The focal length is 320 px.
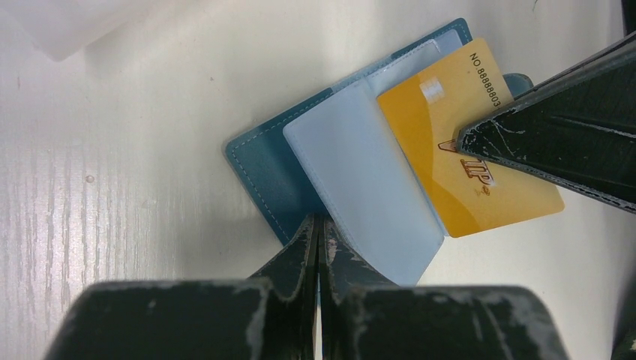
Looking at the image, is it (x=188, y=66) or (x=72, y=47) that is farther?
(x=188, y=66)

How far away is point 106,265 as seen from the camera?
4.75 inches

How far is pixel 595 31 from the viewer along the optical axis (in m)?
0.266

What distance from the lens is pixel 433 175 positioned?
16.0cm

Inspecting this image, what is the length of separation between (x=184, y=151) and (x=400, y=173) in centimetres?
10.2

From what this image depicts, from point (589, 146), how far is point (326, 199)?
10.5 cm

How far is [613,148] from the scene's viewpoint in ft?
0.382

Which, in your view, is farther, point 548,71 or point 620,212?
point 620,212

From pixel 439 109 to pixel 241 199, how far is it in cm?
9.9

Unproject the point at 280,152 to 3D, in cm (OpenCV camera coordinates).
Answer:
(-1.9, -1.3, 14.7)

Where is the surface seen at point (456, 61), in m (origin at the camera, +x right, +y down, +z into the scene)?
(0.058, -0.052, 0.140)

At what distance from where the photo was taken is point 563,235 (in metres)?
0.245

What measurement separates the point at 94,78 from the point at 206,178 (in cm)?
5.5

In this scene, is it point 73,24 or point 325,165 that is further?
point 325,165

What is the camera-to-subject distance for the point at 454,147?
15.2 centimetres

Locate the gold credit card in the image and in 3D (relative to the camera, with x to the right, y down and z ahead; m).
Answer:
(449,142), at (0.060, -0.018, 0.152)

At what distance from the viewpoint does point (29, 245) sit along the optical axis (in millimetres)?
111

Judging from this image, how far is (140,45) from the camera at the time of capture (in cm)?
12.6
